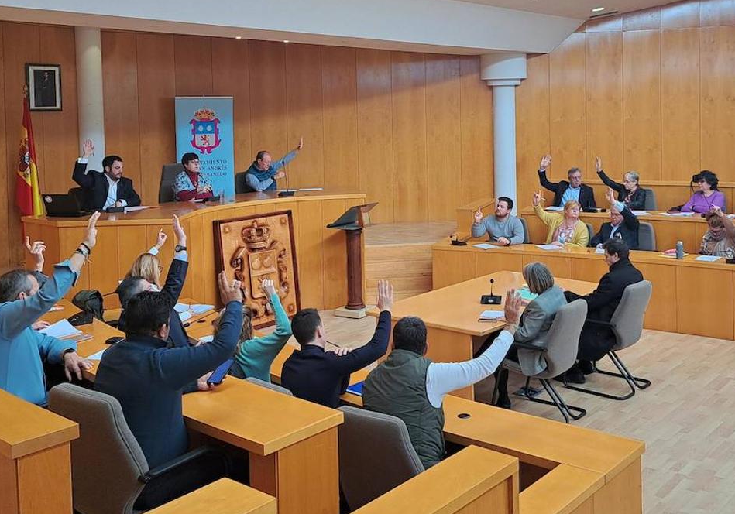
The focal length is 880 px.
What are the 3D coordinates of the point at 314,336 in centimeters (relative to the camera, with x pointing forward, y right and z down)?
(436, -26, 39)

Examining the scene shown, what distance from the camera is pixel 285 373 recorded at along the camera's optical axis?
4323 millimetres

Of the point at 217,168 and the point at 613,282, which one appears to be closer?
the point at 613,282

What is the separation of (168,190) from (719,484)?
606 cm

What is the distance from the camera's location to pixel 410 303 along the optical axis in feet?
23.0

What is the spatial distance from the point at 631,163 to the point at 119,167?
8277 mm

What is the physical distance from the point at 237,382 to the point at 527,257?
6.04 metres

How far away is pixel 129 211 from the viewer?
7.86 m

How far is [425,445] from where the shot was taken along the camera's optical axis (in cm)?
383

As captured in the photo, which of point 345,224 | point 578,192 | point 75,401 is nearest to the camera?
point 75,401

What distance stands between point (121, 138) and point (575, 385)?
7134 mm

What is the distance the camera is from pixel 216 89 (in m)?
12.3

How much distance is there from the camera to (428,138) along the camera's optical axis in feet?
46.0

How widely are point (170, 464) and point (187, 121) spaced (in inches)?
351

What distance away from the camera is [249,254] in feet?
28.1

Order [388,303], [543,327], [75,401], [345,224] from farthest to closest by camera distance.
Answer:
[345,224]
[543,327]
[388,303]
[75,401]

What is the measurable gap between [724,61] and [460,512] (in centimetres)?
1199

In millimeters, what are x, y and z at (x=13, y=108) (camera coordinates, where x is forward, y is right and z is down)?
(10446, -4195, -1758)

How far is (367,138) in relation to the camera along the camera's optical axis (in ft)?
45.0

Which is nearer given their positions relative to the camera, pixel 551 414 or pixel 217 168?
pixel 551 414

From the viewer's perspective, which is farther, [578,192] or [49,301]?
[578,192]

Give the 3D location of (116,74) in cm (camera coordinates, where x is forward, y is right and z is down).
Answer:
(1140, -325, -236)

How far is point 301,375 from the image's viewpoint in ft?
14.1
